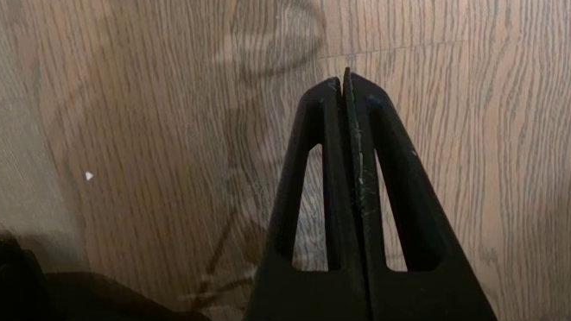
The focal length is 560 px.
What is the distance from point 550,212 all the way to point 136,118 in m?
0.395

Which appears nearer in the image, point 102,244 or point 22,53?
point 22,53

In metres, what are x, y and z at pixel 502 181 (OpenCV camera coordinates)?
(0.200, 0.018, 0.515)

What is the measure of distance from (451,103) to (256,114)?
0.169 metres

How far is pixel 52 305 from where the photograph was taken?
0.578m

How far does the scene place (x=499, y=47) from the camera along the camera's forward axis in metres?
0.455

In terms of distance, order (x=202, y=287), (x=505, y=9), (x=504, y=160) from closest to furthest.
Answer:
1. (x=505, y=9)
2. (x=504, y=160)
3. (x=202, y=287)

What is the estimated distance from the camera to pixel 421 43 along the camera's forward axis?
1.489 ft

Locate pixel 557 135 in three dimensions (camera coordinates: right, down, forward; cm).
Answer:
(24.3, -2.3, 49.2)

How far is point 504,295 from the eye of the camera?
0.579m

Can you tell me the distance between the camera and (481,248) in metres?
0.551

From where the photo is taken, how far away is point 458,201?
0.525 meters

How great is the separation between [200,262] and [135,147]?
135 mm

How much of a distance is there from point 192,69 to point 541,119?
30.8 centimetres

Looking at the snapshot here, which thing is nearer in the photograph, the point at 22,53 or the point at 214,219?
the point at 22,53

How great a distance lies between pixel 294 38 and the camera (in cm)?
45.3

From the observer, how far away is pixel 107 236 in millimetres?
549

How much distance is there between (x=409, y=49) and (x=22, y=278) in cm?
41.1

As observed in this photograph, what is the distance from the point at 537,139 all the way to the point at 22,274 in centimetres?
49.1

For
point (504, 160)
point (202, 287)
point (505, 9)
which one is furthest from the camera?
point (202, 287)

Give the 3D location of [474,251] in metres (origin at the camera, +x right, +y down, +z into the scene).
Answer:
(0.185, 0.088, 0.552)

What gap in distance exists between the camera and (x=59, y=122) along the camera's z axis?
49.3cm

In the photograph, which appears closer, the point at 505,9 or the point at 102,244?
the point at 505,9
